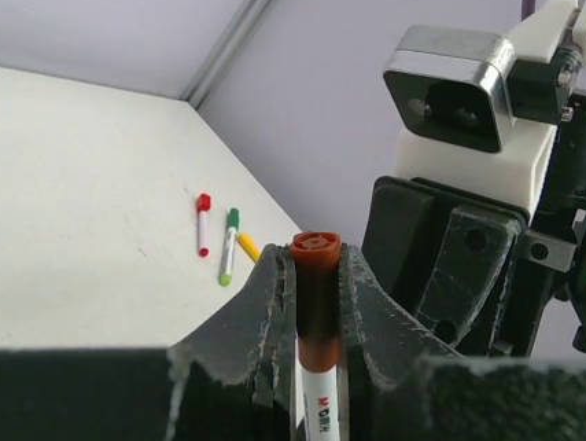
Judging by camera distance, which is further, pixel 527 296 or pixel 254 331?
pixel 527 296

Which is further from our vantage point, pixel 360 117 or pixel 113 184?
pixel 360 117

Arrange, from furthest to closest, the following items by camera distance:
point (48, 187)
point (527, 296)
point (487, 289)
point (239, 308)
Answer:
point (48, 187) > point (527, 296) > point (487, 289) > point (239, 308)

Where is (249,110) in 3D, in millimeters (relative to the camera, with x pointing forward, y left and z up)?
(854, 69, 175)

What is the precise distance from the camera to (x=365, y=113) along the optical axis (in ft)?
2.459

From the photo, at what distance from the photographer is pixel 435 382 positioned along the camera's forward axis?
0.036 meters

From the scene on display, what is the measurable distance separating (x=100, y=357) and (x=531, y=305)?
197mm

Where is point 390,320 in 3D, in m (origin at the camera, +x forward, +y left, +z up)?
(0.092, -0.017, -0.017)

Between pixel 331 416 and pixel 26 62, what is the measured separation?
64.6 cm

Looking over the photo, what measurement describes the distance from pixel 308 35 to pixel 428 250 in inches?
25.95

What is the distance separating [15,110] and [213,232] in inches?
9.46

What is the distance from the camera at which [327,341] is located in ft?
0.464

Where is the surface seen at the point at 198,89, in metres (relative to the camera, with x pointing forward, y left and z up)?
(0.883, 0.155, 0.214)

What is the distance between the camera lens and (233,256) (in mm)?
599

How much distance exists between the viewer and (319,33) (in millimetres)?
781

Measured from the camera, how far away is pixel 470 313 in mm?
181

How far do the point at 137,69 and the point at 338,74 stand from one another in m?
0.288

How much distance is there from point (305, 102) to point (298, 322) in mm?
693

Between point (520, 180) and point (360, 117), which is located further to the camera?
point (360, 117)

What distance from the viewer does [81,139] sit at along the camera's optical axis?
59.6 centimetres

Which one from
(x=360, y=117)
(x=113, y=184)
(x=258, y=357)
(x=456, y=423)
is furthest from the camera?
(x=360, y=117)

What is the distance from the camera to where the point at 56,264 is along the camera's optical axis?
0.444 m

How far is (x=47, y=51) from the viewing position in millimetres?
654
